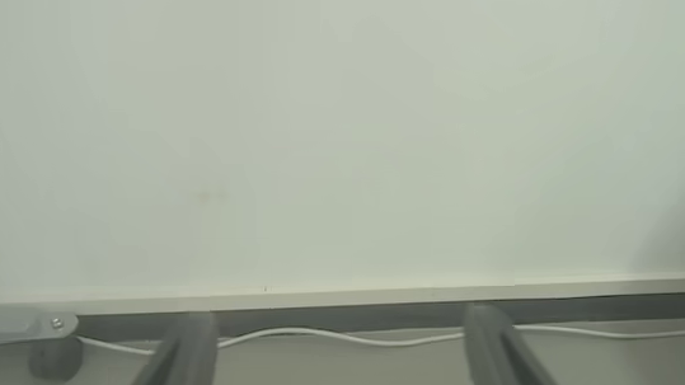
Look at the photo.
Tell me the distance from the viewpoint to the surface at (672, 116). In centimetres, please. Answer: 70.1
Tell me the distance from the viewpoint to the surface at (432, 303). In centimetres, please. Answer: 81.1
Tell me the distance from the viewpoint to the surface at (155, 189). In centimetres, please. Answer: 72.3
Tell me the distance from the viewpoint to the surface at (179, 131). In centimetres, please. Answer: 68.6
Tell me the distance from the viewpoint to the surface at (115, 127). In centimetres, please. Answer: 68.1
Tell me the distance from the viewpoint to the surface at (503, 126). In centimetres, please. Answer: 69.9
